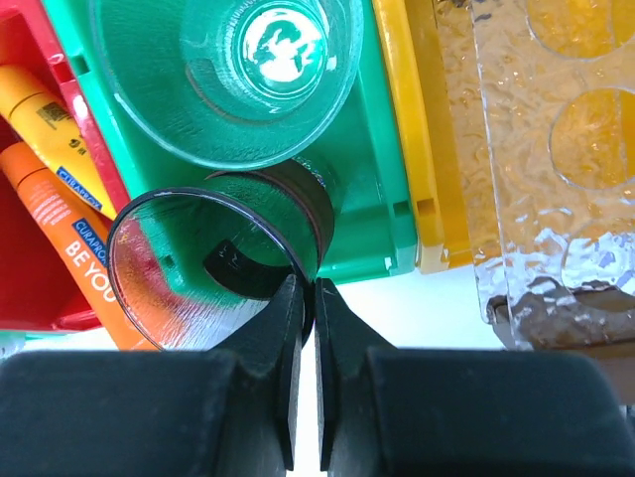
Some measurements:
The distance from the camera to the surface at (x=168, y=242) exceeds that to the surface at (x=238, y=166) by 4.7 cm.
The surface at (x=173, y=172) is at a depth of 18.2 cm.
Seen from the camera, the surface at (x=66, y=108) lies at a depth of 22.6 cm.
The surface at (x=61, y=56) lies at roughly 15.5 cm from the camera.
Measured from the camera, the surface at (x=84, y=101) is 16.0 cm away.
